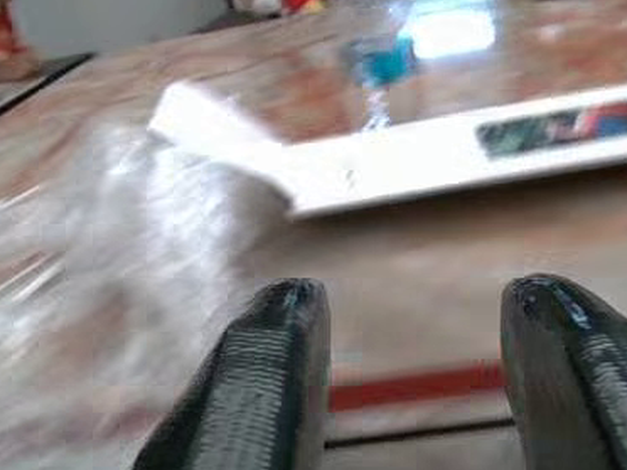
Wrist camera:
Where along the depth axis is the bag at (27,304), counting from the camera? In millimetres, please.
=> 343
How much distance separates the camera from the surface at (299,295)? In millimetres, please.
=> 81
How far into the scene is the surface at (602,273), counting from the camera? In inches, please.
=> 10.5
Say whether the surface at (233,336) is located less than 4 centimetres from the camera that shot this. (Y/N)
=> N.
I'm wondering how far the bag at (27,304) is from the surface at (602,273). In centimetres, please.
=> 26.8
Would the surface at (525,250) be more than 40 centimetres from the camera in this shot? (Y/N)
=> N.
